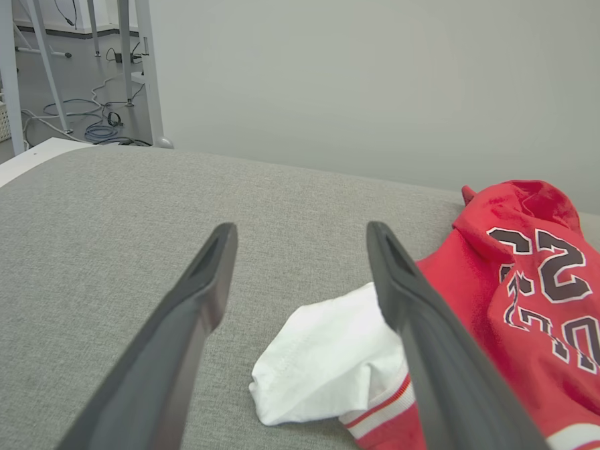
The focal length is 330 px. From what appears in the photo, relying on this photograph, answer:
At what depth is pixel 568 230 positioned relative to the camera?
0.342 meters

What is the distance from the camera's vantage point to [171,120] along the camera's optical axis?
2.312 feet

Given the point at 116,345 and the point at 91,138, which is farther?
the point at 91,138

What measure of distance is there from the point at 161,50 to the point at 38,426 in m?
0.645

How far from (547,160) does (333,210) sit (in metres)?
0.506

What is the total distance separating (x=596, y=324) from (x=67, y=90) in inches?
82.57

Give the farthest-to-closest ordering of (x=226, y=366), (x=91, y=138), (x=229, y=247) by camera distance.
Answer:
1. (x=91, y=138)
2. (x=226, y=366)
3. (x=229, y=247)

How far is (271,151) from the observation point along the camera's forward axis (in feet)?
2.309

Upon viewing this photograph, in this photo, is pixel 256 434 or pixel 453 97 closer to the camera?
pixel 256 434

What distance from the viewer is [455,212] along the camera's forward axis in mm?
411

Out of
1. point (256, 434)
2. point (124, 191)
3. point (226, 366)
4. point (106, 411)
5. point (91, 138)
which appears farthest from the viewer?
point (91, 138)

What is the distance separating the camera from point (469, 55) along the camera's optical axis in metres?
0.532

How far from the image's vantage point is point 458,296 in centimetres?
26.7

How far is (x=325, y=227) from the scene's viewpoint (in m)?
0.343

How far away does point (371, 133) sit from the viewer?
2.104 ft

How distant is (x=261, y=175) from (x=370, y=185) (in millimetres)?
148

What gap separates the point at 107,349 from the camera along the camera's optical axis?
0.216 metres

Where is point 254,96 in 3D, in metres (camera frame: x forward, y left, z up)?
(0.636, 0.091, 0.258)

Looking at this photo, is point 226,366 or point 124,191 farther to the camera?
point 124,191

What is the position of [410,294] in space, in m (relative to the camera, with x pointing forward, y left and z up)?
(0.077, -0.025, -0.016)

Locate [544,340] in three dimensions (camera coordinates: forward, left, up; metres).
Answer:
(0.224, -0.165, -0.078)

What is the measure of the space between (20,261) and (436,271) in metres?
0.352

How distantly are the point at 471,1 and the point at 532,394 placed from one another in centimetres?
54.8
